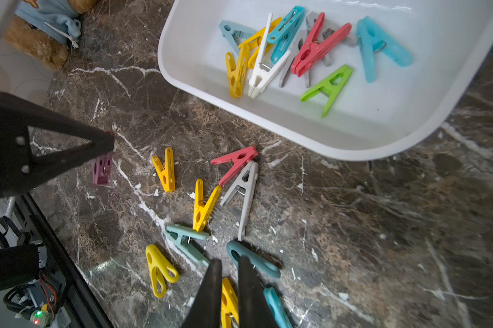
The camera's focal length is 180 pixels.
The horizontal offset in the image from the tool tip to the storage box near (393, 113) is 139 mm to the right.
